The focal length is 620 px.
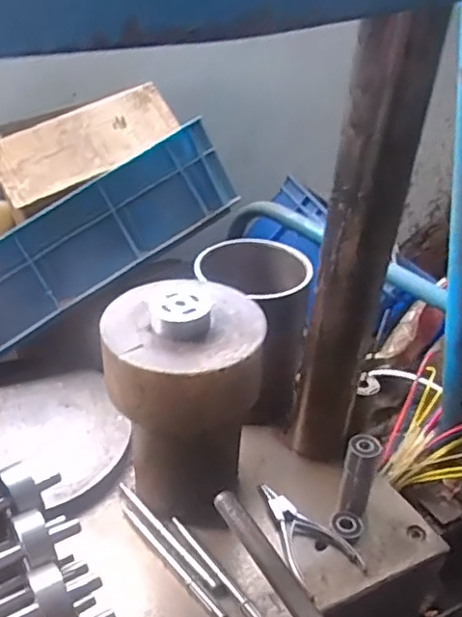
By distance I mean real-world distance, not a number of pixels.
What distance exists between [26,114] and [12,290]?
0.349 metres

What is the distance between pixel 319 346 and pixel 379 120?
8.81 inches

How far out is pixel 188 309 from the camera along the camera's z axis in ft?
1.768

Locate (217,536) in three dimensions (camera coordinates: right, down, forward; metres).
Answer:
(-0.013, 0.234, 0.605)

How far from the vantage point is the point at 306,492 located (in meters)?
0.670

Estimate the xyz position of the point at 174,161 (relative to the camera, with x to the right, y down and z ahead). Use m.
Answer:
(-0.073, -0.179, 0.802)

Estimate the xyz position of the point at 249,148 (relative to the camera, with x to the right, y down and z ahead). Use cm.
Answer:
(3.1, -30.3, 127.2)

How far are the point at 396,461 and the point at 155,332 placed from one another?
412 mm

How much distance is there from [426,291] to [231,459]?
0.372 m

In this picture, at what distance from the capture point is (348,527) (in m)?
0.629

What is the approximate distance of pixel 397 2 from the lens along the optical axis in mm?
393

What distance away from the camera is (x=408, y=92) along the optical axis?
50.9 cm

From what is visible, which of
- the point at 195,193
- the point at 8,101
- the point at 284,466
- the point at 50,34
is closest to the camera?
the point at 50,34

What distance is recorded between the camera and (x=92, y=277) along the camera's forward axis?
0.789 meters

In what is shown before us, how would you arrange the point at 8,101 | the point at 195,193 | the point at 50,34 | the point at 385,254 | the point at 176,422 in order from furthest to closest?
the point at 8,101 > the point at 195,193 > the point at 385,254 > the point at 176,422 > the point at 50,34

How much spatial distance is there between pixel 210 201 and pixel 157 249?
9.2 cm

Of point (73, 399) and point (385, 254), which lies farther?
point (73, 399)

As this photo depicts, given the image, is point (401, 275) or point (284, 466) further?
point (401, 275)

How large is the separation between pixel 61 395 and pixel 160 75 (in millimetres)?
694

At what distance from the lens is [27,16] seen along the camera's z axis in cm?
29.3

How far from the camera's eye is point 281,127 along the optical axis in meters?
1.232

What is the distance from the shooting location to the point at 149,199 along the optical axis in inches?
31.50

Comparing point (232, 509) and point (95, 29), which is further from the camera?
point (232, 509)
